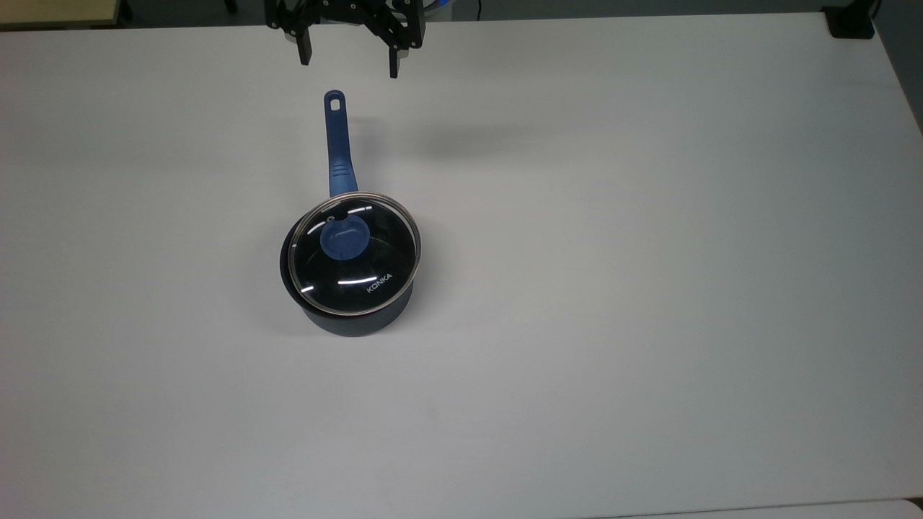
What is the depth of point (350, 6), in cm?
58.2
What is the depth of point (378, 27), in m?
0.602
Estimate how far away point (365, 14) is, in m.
0.591
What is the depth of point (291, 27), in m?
0.621
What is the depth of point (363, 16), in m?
0.594
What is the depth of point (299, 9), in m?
0.627
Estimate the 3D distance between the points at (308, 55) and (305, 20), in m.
0.060
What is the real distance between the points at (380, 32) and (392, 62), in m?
0.042
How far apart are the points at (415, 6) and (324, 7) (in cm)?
8.4
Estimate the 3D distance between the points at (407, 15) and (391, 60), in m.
0.060
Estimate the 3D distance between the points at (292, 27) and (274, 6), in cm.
2.5
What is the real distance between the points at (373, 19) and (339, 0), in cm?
3.4
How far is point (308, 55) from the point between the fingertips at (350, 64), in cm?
4.3
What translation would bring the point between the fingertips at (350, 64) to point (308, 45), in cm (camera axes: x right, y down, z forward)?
-4.1, -1.8, -0.6
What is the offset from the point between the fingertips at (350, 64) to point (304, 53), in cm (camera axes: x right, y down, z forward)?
-4.3, -0.6, -1.7
